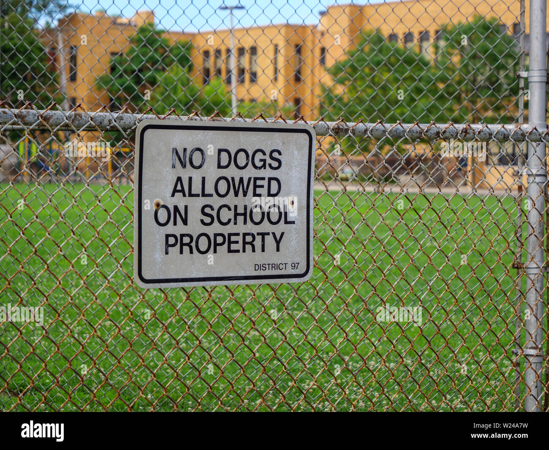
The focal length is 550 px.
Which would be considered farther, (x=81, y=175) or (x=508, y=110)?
(x=508, y=110)

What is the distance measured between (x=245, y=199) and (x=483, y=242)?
9379mm

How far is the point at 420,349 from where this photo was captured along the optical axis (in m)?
5.06

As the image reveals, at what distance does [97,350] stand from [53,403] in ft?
3.91

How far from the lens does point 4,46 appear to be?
10.0 meters

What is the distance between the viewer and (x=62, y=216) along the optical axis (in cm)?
234

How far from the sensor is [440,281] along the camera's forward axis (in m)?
7.97

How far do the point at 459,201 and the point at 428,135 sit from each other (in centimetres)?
1413

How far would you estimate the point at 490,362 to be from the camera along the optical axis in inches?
187

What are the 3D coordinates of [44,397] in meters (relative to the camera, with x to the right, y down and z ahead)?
(-0.95, 0.71, 2.26)

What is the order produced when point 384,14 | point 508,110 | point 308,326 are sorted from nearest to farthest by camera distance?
point 508,110 → point 308,326 → point 384,14

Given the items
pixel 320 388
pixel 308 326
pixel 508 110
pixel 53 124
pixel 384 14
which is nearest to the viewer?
pixel 53 124

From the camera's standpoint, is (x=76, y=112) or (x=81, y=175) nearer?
(x=76, y=112)

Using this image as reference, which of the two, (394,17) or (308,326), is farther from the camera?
(394,17)

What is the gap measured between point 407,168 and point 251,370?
2.58 metres

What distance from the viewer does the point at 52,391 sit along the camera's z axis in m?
4.05

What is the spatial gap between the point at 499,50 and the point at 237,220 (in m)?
17.8

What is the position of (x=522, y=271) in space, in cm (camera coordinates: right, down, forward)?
(145, 27, 319)

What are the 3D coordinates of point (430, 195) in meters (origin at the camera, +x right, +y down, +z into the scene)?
(5.06, -0.96, 17.66)

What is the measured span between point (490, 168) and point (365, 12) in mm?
32207

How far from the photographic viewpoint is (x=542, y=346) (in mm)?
3092

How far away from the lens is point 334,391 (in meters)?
4.21

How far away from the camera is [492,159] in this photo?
2.98 meters
